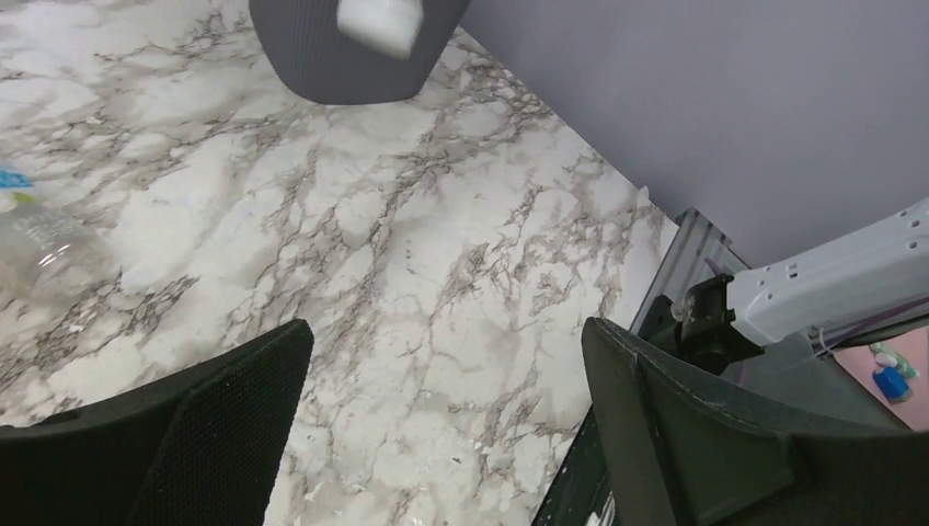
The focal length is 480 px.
The approach depth from the fingertips to the blue label located at 24,183 is about 192 millimeters.
To be in line with the blue label located at 24,183, the fingertips should slide 319 millimeters to the left.
